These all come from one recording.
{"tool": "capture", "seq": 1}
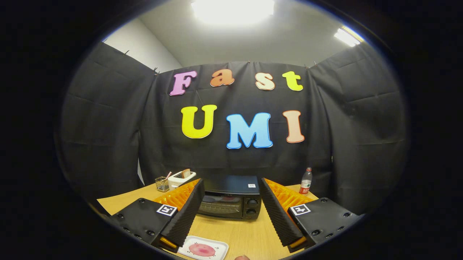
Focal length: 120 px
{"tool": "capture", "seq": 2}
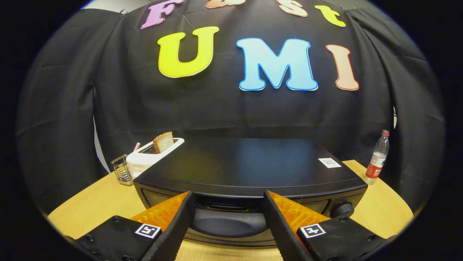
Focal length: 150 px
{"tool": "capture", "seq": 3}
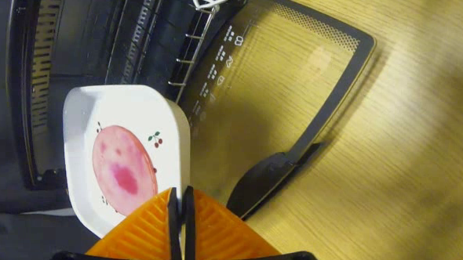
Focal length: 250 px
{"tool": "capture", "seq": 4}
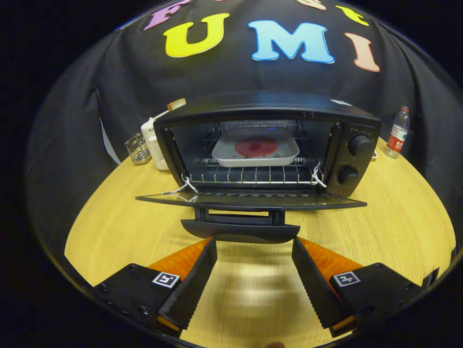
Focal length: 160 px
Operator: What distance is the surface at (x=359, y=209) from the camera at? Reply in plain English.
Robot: Looks like 0.198 m.
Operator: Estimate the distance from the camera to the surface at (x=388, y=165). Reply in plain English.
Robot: The depth is 0.281 m.
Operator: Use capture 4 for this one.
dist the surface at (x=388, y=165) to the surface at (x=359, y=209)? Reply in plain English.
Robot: About 0.273 m.
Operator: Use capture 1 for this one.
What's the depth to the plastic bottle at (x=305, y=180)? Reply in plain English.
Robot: Looks like 0.496 m.
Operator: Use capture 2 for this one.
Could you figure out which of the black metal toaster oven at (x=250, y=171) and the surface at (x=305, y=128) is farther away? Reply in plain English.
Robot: Farther: the surface at (x=305, y=128)
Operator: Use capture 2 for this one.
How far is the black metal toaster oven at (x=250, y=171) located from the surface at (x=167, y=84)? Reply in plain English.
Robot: Estimated: 0.588 m.
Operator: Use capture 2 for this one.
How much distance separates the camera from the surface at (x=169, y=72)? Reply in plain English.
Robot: Maybe 0.563 m.
